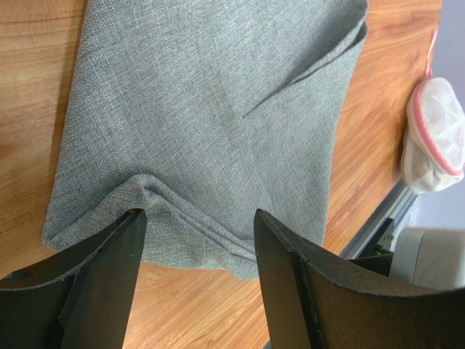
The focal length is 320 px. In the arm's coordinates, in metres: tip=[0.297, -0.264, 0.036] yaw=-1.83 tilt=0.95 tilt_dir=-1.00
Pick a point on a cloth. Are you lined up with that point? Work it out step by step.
Cloth: pixel (212, 78)
Where the gripper would land if lowered vertically: (169, 206)
Error right in the image ≈ 0.035 m
Error up in the image ≈ 0.066 m
Image right, in the arm's axes = (cos(yaw), sin(yaw)) = (cos(-1.83), sin(-1.83)) = (-0.256, -0.967)
Image up, in the arm's axes = (-sin(yaw), cos(yaw)) = (0.967, -0.256)
Move = error right × image right + error up × image up = 0.035 × (-0.256, -0.967) + 0.066 × (0.967, -0.256) = (0.055, -0.051) m
Target = tip + move = (0.297, -0.264) + (0.055, -0.051) = (0.352, -0.315) m
Length of the move = √(0.055² + (-0.051)²) = 0.075 m
Lined up (within 0.02 m)? 0.075 ≥ 0.02, so no
